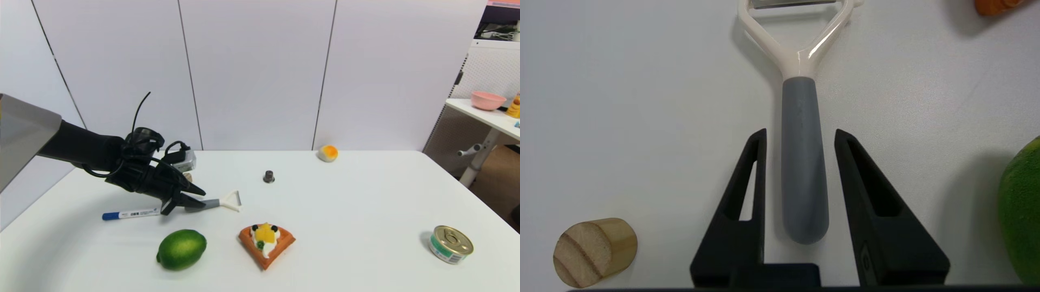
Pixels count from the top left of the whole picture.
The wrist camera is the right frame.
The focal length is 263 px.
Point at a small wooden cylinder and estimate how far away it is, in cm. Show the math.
Position in the image: (594, 251)
Edge pixels: (582, 222), (607, 277)
Apparent size = √((607 − 582)² + (277 − 222)²) = 60 px
Physical size ≈ 3.2 cm
Distance from the camera = focal length × physical size / apparent size = 263 × 3.2 / 60 = 14.0 cm
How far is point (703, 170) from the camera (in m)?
0.16
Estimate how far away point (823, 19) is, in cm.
16.3
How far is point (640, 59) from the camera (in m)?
0.17
